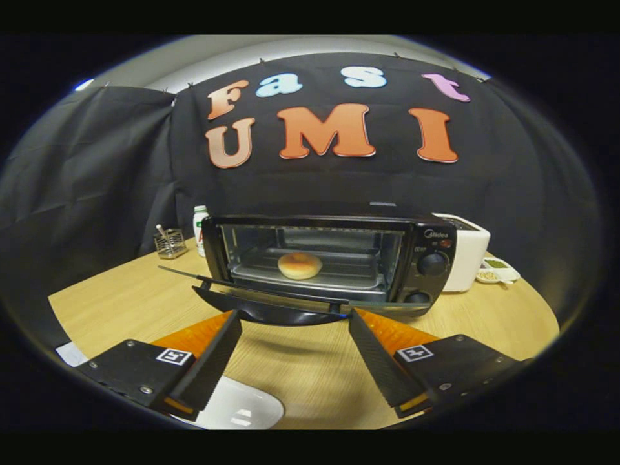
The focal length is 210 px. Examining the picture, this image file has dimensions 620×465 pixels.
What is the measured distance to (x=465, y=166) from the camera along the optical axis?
605 mm

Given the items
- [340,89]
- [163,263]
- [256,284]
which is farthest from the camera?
[340,89]

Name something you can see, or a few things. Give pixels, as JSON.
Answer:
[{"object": "toaster oven", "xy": [327, 261]}]

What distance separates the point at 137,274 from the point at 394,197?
88.7cm

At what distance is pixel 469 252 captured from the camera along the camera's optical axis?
0.297 meters

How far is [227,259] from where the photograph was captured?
11.80 inches

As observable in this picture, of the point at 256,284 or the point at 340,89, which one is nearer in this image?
the point at 256,284

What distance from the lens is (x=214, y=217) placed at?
27.4 centimetres

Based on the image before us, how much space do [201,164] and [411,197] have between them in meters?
0.974

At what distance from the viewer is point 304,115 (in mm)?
721

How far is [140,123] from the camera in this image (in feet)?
2.274

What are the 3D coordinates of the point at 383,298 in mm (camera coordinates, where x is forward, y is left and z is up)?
(256, -99, -98)

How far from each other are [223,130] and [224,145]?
9.0 centimetres

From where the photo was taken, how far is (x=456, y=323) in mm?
244

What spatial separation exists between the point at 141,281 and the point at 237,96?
37.90 inches

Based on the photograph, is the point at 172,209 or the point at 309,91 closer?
the point at 309,91

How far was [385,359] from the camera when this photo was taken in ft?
0.249

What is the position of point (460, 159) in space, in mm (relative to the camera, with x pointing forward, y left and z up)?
(605, -576, 321)
